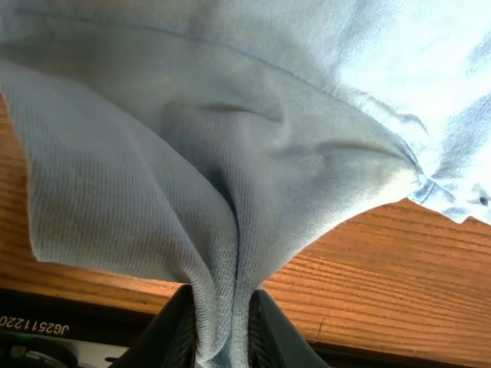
The blue cloth @ (229, 121) relative to the end effector axis, up/down, as seen from the wrist camera?
A) 3.3 cm up
B) 3.3 cm down
A)
How far ahead along the tool axis is the blue cloth @ (229, 121) from the TCP?
A) 2.1 cm
B) 3.9 cm
C) 1.2 cm
D) 7.2 cm
D)
how far sideways is the blue cloth @ (229, 121) from the tool tip
0.3 cm right.
